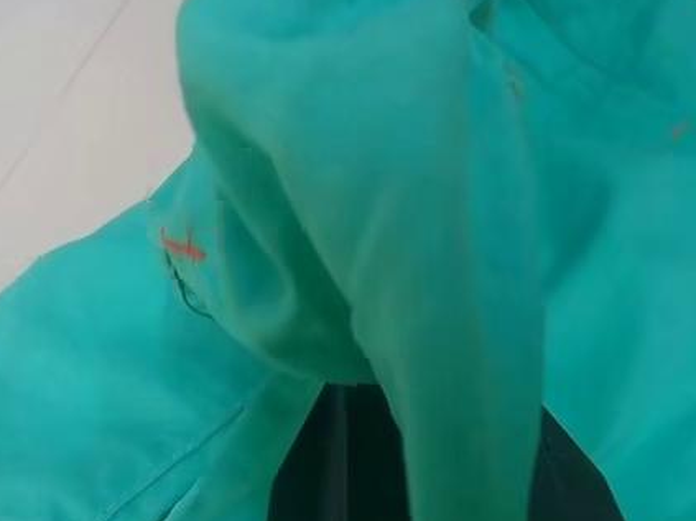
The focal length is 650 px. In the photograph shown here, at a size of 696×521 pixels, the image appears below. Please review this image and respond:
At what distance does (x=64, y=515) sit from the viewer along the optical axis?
0.121 m

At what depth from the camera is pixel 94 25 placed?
1.191ft

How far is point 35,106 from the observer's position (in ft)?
1.064

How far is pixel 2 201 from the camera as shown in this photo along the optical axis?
0.285 meters

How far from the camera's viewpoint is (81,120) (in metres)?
0.314
